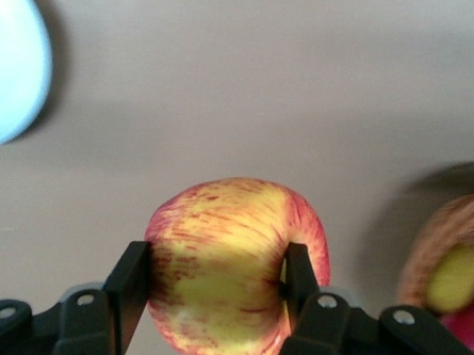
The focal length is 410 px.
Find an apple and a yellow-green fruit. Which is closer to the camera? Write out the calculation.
Apple: pixel (219, 238), depth: about 13.3 cm
Yellow-green fruit: pixel (456, 277), depth: about 37.7 cm
Depths: 13.3 < 37.7
Closer: apple
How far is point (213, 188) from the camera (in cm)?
14.9
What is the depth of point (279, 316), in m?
0.14
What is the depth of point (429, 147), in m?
0.41
